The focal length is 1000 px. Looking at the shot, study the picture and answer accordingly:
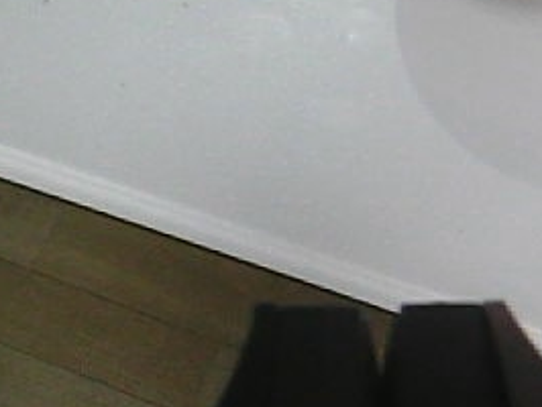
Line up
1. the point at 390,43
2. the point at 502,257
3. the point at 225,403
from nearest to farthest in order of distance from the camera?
the point at 225,403
the point at 502,257
the point at 390,43

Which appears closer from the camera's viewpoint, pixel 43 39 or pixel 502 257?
pixel 502 257

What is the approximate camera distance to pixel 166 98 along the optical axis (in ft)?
1.11

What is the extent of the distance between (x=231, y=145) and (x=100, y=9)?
7.1 centimetres

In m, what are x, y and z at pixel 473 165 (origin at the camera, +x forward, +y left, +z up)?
(0.321, -0.066, 0.012)

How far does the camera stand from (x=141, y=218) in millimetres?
328

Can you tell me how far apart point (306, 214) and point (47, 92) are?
98mm

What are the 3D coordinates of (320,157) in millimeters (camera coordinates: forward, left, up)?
(327, -16, 15)

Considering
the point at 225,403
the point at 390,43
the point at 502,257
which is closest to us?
the point at 225,403

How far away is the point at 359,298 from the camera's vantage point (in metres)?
0.31

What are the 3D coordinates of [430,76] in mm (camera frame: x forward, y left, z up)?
(334, -54, 43)

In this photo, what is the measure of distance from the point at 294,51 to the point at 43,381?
0.83 metres

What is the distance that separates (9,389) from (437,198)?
86.6cm

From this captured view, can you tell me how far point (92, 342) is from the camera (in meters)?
1.11

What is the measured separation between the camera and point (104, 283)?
1.13m

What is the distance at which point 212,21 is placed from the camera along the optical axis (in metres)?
0.35

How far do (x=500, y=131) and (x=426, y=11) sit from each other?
5.2 cm

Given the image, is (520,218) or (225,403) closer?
(225,403)

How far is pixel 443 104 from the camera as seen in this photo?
12.99 inches

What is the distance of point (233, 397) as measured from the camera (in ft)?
0.31

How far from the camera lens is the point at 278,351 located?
100 millimetres

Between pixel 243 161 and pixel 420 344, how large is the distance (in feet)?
0.75
